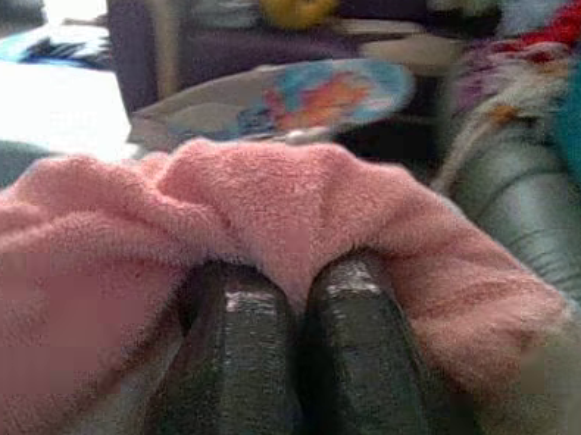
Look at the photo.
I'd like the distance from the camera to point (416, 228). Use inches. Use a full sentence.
From the lens, point (416, 228) is about 3.9 inches away.

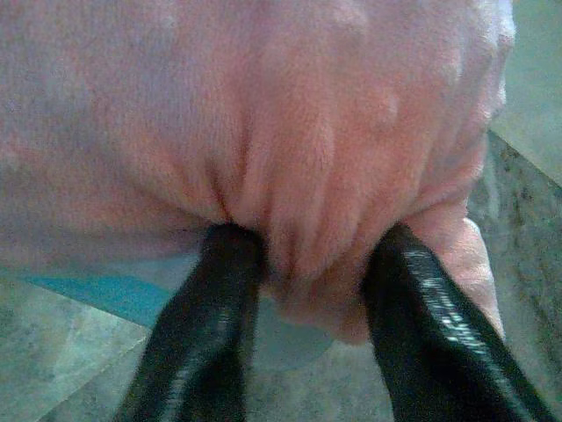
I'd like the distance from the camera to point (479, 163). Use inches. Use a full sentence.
From the lens, point (479, 163) is about 3.9 inches away.

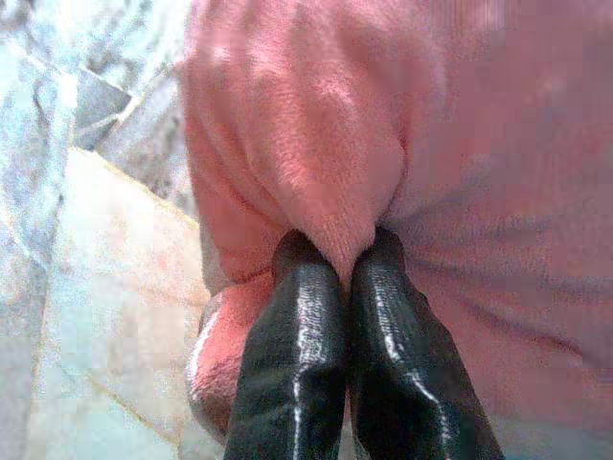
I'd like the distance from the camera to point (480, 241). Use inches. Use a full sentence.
From the lens, point (480, 241) is about 3.8 inches away.

